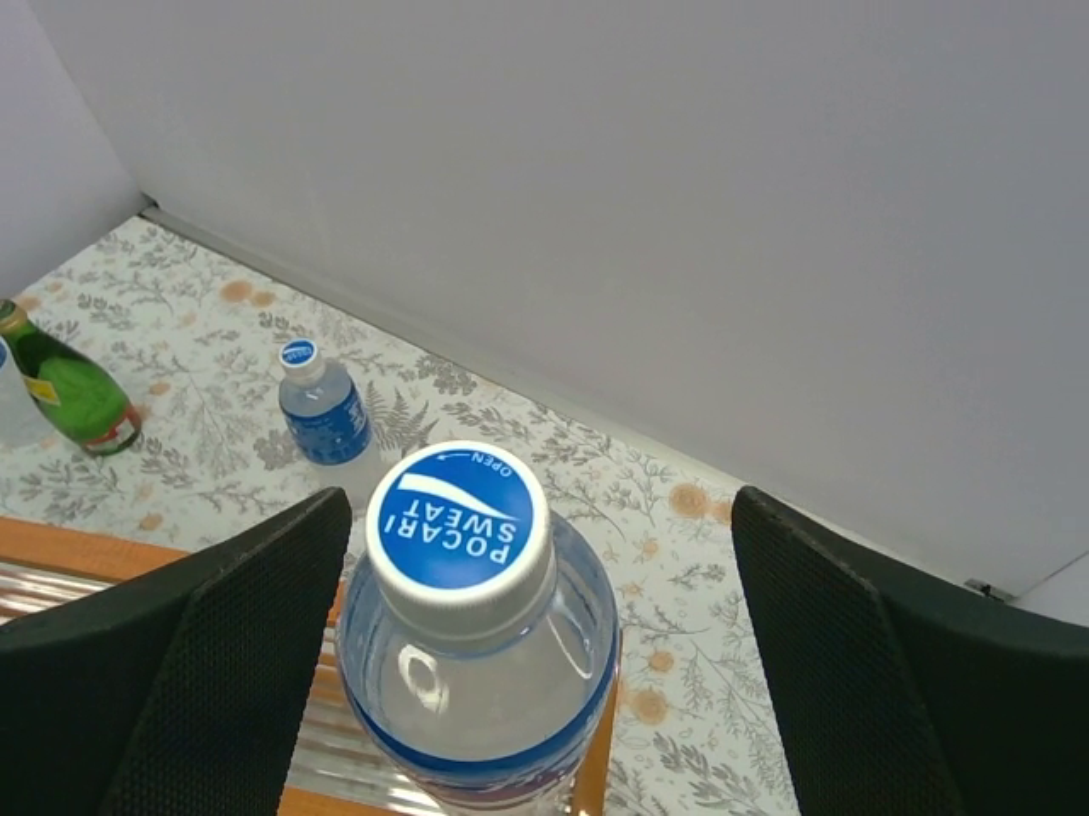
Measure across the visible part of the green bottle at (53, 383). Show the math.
Actual span ≈ 5.7 cm
Opposite edges: (36, 401), (82, 355)
Apparent span = √((82 - 36)² + (401 - 355)²) = 65 px
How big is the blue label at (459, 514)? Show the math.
Actual span ≈ 2.4 cm
Opposite edges: (402, 572), (508, 466)
Apparent span = √((508 - 402)² + (572 - 466)²) = 150 px
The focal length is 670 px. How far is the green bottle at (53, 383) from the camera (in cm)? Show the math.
Distance = focal length × actual span / apparent span = 670 × 5.7 / 65 = 58.8 cm
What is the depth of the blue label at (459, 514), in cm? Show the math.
Distance = focal length × actual span / apparent span = 670 × 2.4 / 150 = 10.7 cm
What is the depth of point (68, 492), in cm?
66.8
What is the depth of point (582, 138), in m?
0.510
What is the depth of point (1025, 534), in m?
0.553
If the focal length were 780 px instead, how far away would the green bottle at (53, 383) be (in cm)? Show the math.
Distance = focal length × actual span / apparent span = 780 × 5.7 / 65 = 68.4 cm
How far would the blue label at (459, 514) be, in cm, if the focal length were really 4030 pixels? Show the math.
Distance = focal length × actual span / apparent span = 4030 × 2.4 / 150 = 64.5 cm
